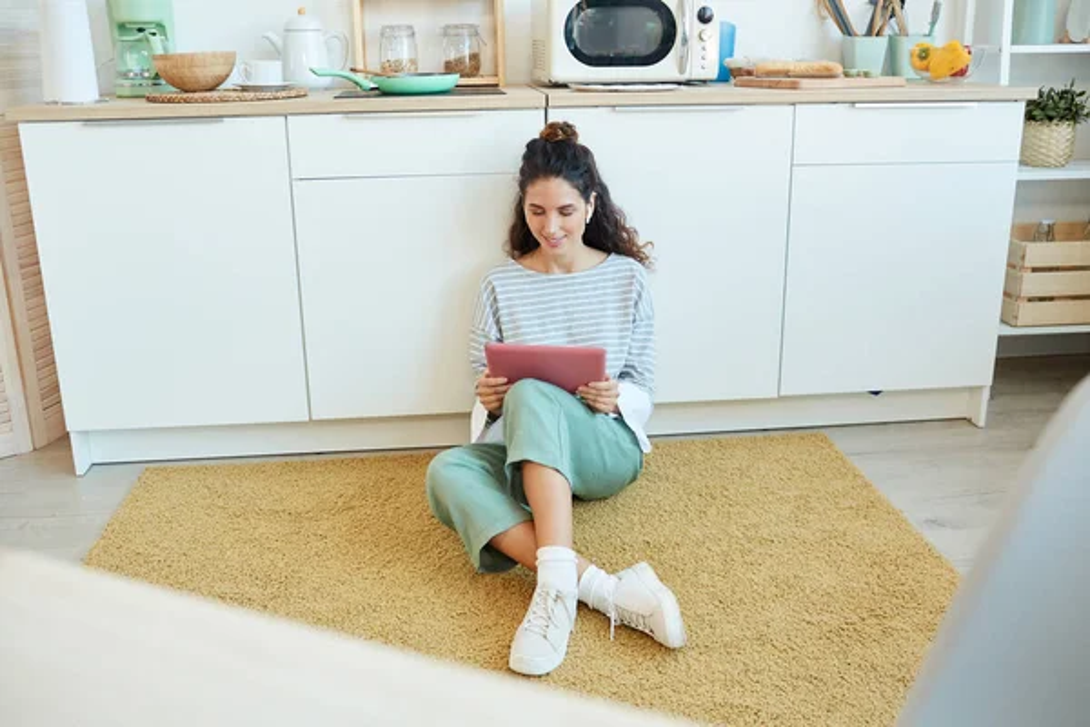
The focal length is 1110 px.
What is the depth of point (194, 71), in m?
2.424
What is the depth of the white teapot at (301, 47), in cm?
267.0
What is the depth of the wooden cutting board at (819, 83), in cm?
248.8
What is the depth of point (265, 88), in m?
2.502
